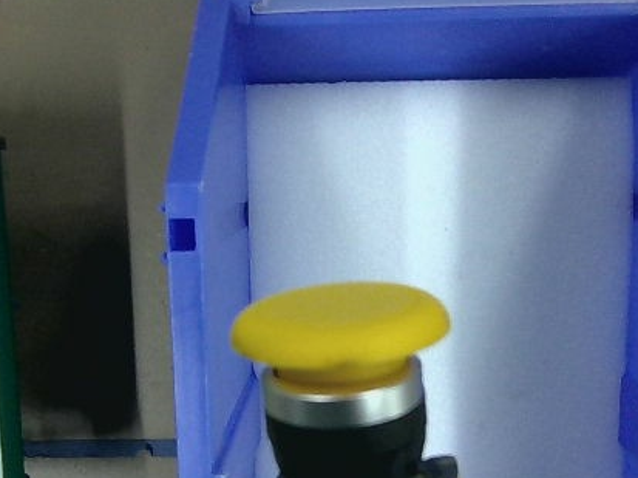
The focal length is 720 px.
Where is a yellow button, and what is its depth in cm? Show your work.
Location: (339, 336)
Edge pixels: (234, 345), (448, 327)
Size in the image = sqrt((448 - 234)^2 + (345 - 327)^2) = 215 px
True size: about 4.0 cm
Depth = focal length * true size / size in the image = 720 * 4.0 / 215 = 13.4 cm
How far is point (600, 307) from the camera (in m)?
0.328
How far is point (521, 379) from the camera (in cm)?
33.5
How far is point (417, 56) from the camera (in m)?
0.304
